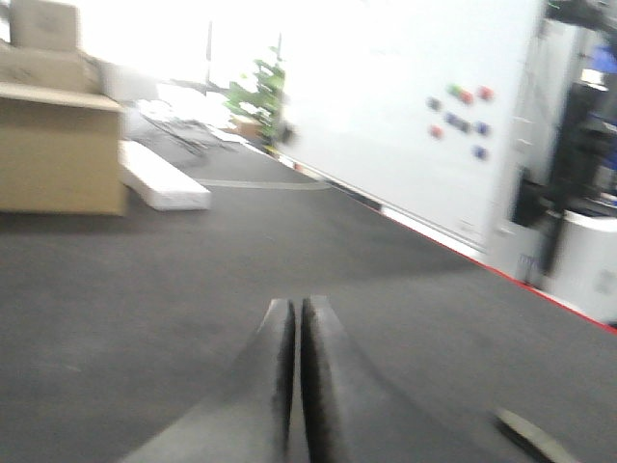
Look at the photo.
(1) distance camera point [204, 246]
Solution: Maybe 37.2 inches.
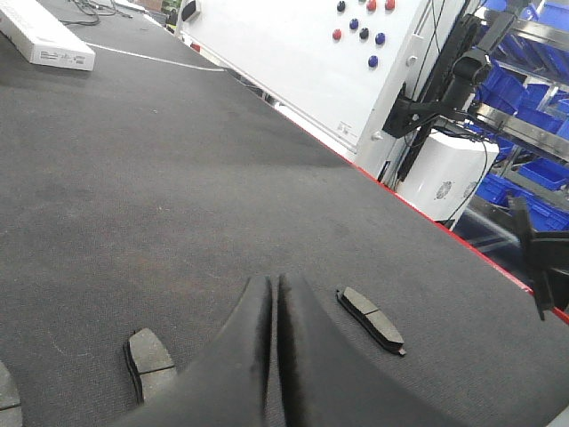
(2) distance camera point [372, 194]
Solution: Maybe 39.5 inches.
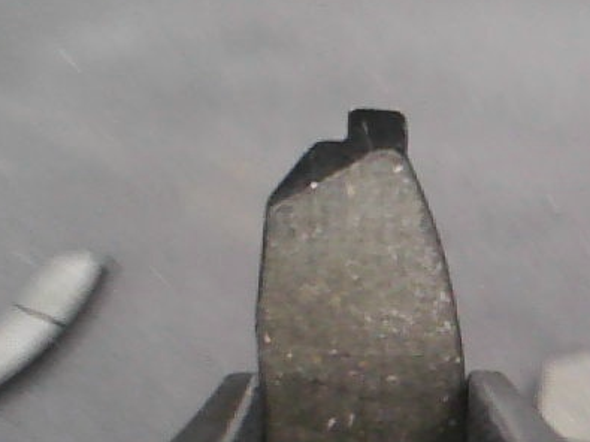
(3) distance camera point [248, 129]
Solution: Maybe 21.6 inches.
